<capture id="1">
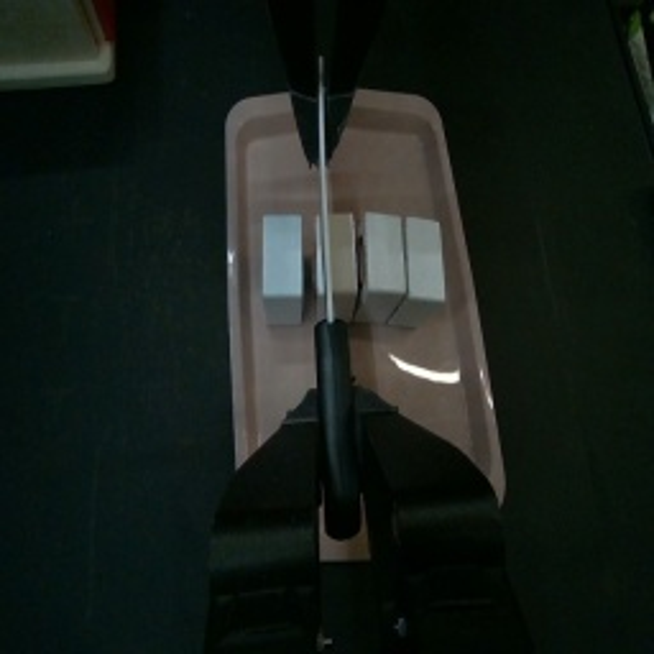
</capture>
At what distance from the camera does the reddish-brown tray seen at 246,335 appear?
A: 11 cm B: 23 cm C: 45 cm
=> B
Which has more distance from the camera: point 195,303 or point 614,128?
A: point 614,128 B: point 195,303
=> A
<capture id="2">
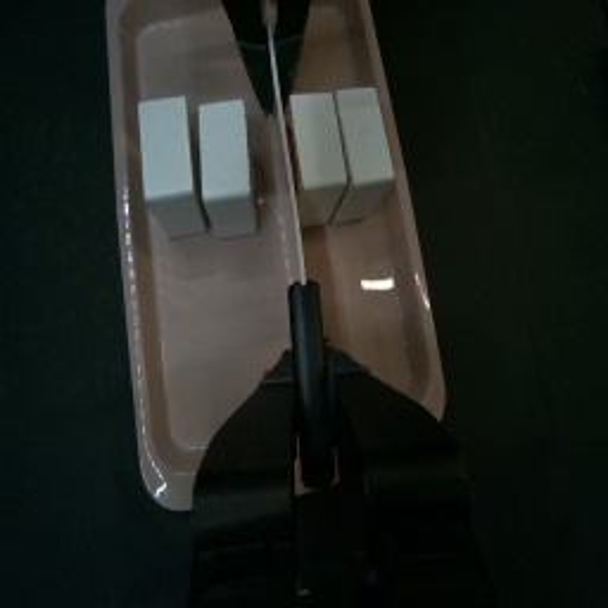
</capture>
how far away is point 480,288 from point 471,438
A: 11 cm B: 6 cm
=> B
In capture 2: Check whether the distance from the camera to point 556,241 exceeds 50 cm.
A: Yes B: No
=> B
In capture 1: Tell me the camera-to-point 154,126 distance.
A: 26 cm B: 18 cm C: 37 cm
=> A
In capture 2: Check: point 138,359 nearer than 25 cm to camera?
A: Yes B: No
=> A
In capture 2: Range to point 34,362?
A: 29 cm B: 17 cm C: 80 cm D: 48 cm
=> B
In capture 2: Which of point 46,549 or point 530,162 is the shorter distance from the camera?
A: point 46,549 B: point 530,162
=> A
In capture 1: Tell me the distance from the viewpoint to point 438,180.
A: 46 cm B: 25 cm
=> B
